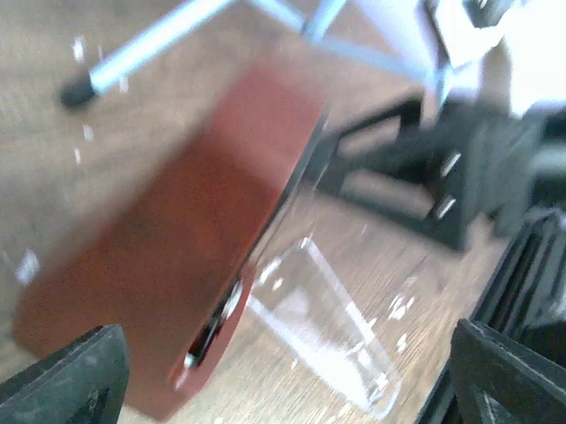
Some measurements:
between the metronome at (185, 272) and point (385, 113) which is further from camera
point (385, 113)
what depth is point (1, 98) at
about 10.7in
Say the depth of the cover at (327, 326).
about 12.5in
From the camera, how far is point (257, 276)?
about 12.0in
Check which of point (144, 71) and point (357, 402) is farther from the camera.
point (144, 71)
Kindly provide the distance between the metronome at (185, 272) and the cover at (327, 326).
about 8.5in
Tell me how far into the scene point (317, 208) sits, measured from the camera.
about 14.8in
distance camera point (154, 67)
about 14.1in
